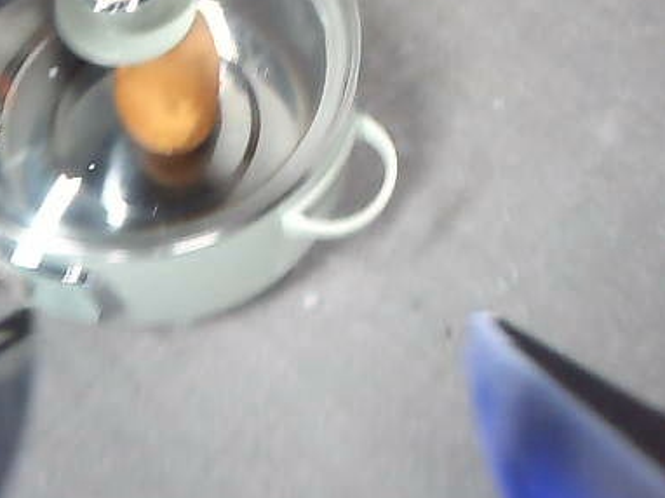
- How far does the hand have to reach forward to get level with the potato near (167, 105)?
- 31.2 centimeters more.
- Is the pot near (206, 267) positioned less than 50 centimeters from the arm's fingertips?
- Yes
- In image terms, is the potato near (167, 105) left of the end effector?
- Yes
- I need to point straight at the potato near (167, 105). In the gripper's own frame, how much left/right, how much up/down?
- Shift 4.9 centimeters left and 5.0 centimeters down.
